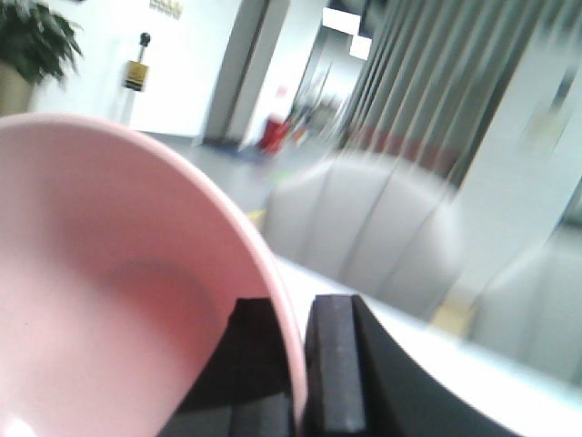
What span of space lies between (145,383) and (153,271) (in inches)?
1.43

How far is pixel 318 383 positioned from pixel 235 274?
54 millimetres

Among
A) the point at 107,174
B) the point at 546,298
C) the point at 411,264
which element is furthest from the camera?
the point at 411,264

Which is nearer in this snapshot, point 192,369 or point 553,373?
point 192,369

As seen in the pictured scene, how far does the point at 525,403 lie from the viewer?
549mm

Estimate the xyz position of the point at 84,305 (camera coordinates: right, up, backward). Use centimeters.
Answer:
(-7.0, -3.3, -15.4)

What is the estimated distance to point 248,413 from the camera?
7.5cm

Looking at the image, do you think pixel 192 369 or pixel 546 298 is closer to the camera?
pixel 192 369

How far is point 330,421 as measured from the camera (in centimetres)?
7.7

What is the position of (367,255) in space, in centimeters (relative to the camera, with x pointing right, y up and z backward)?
(20.6, -12.2, -115.8)

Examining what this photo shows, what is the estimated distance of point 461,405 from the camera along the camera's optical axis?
7.3 cm

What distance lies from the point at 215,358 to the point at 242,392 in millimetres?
11

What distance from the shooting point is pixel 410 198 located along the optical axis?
1128 mm

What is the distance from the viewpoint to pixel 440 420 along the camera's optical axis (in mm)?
69

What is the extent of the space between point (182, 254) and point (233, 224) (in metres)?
0.054

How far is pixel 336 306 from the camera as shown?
0.348 ft

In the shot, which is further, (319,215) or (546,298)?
(319,215)

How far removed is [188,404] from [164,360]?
0.081m

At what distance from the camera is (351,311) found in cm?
10.5

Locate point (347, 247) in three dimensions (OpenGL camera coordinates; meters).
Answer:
(0.157, -0.103, -1.175)

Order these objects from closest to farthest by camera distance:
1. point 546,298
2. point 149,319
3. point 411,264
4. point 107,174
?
point 107,174 → point 149,319 → point 546,298 → point 411,264

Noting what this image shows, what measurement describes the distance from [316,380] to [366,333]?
1.4cm

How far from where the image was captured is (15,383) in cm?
14.3
